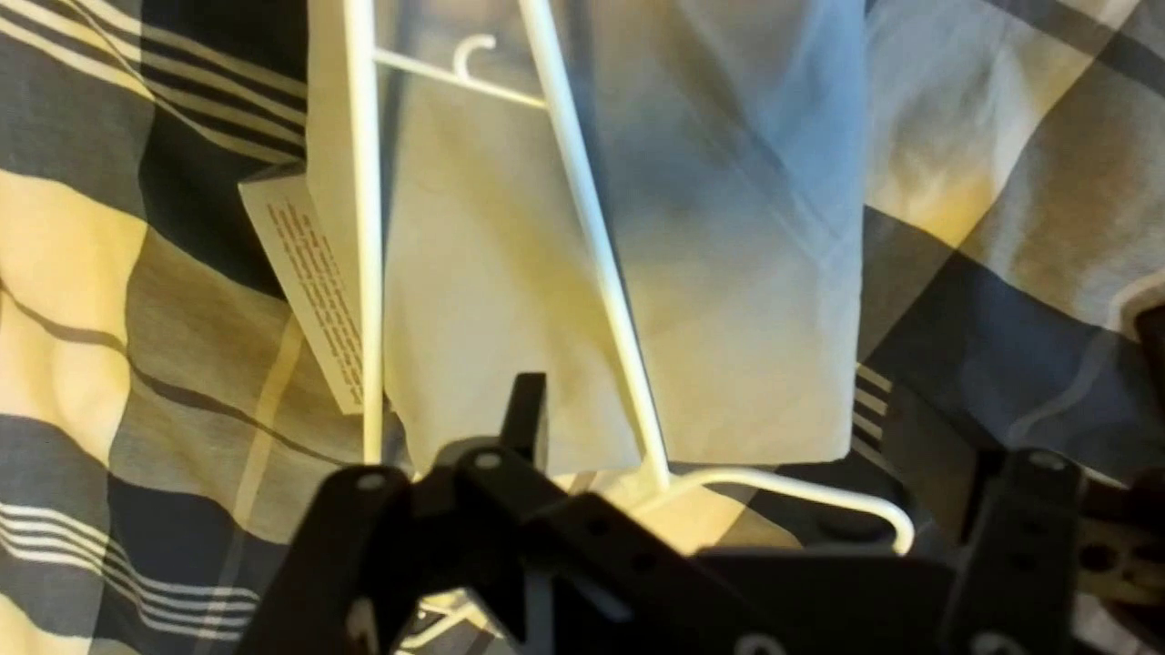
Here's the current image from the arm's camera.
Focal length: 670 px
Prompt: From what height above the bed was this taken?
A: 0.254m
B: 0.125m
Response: A

